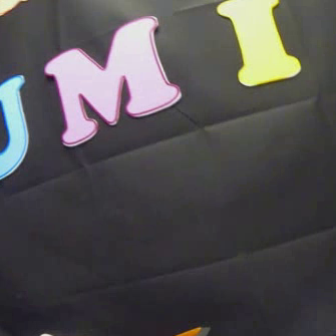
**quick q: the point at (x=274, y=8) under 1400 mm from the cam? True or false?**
true

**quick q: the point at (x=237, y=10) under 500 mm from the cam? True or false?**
false

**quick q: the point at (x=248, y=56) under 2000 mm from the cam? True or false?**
true

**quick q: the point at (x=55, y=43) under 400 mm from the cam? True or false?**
false

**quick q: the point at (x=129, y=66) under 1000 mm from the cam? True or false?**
true

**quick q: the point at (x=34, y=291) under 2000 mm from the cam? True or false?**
true

